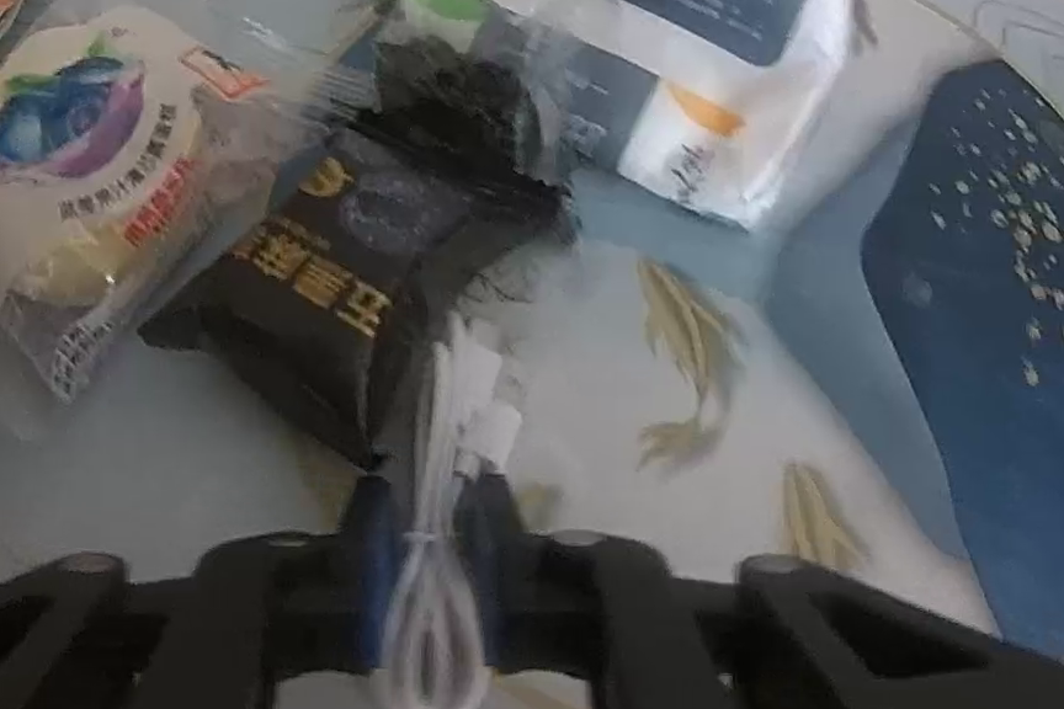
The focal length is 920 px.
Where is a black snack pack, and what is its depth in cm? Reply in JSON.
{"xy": [329, 298], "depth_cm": 16.2}
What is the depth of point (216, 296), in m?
0.17
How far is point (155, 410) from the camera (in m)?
0.18
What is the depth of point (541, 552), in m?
0.10
